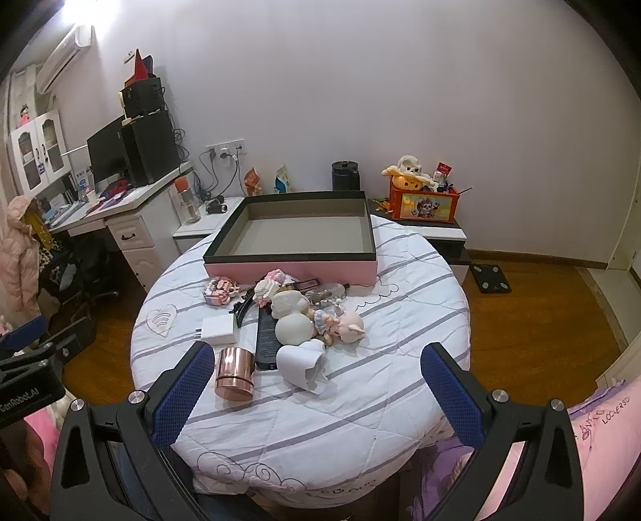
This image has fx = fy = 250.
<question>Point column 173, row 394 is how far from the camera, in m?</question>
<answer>0.069 m</answer>
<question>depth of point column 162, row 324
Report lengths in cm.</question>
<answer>35.1 cm</answer>
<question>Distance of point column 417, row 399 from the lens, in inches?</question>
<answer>9.4 in</answer>
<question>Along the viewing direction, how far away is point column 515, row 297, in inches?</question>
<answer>46.9 in</answer>
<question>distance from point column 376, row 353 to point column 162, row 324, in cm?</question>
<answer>33.9 cm</answer>
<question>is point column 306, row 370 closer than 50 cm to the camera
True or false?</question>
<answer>True</answer>
